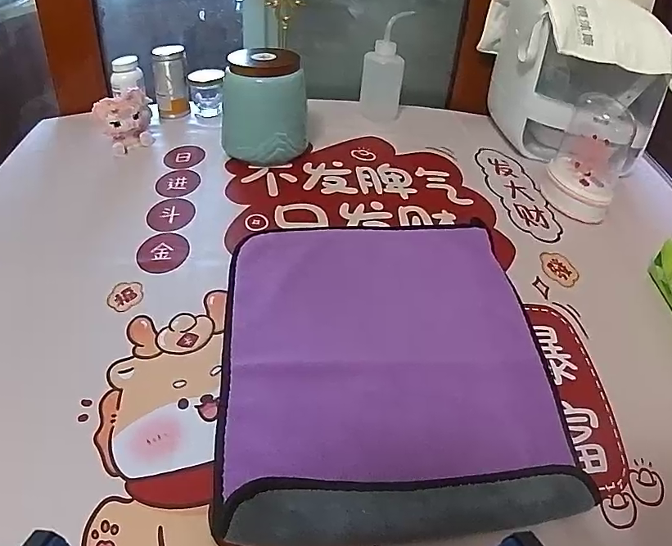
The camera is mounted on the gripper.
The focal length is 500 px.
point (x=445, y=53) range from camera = 83 centimetres.
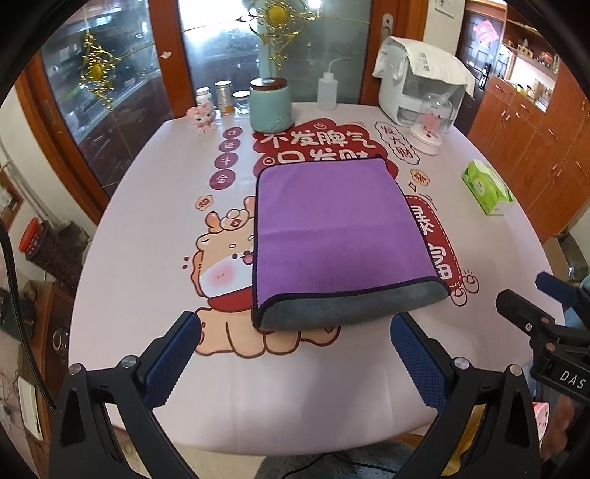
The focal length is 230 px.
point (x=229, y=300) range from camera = 30 centimetres.
